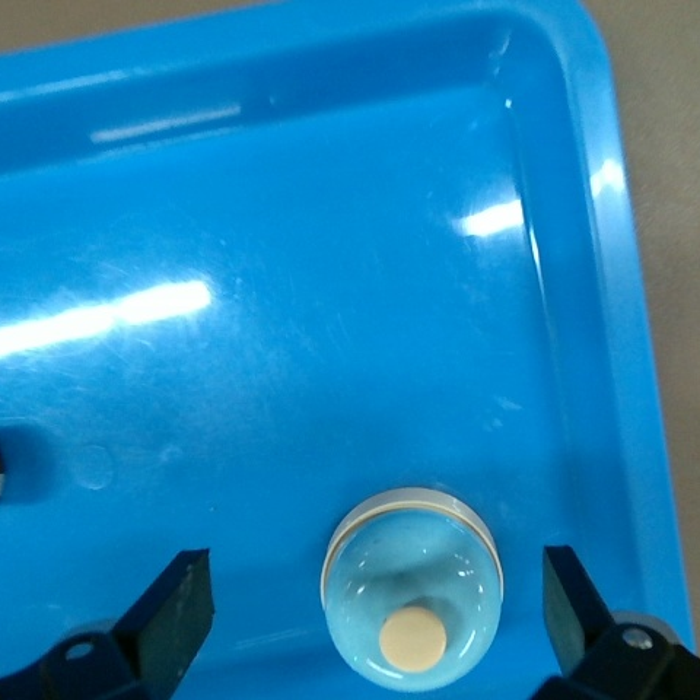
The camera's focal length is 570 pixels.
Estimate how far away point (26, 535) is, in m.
0.21
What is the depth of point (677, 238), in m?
0.20
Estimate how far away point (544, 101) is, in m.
0.18
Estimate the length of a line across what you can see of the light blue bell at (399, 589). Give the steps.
Physical size ≈ 6.2 cm
Edges: (320, 589), (503, 589)
Size in the image = 503 - 320 = 183 px
